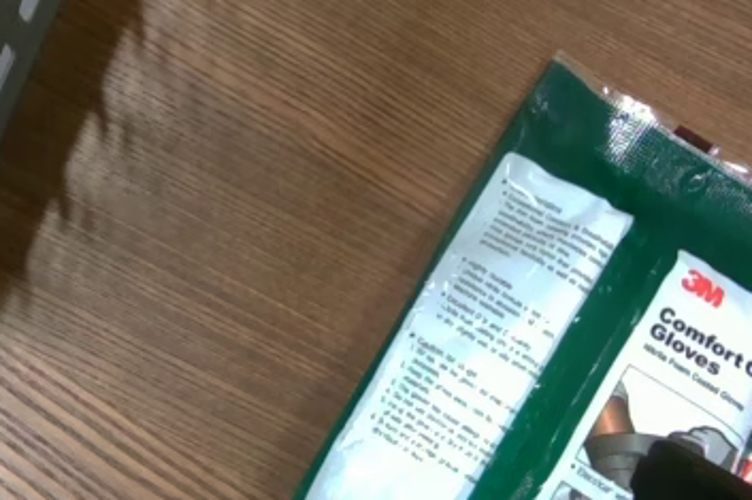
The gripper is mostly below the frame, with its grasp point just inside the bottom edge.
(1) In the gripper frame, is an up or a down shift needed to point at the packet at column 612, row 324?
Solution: Down
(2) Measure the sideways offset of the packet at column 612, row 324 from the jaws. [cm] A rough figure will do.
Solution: Right: 12cm
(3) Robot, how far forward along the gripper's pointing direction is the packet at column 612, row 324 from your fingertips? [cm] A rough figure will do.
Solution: 14cm
